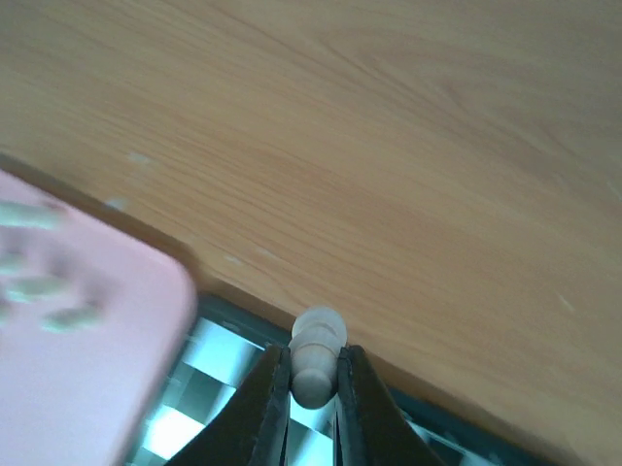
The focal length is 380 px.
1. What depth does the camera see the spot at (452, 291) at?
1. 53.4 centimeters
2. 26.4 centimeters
2
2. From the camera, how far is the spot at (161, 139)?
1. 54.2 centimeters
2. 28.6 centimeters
2
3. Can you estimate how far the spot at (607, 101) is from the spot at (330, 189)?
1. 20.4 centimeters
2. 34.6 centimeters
1
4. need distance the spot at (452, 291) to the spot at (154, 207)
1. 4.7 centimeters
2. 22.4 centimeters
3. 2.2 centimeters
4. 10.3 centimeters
2
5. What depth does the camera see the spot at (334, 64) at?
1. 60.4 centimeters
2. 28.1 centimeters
2
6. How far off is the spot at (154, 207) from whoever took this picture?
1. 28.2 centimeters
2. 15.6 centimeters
1
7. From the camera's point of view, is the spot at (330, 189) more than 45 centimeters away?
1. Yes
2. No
2
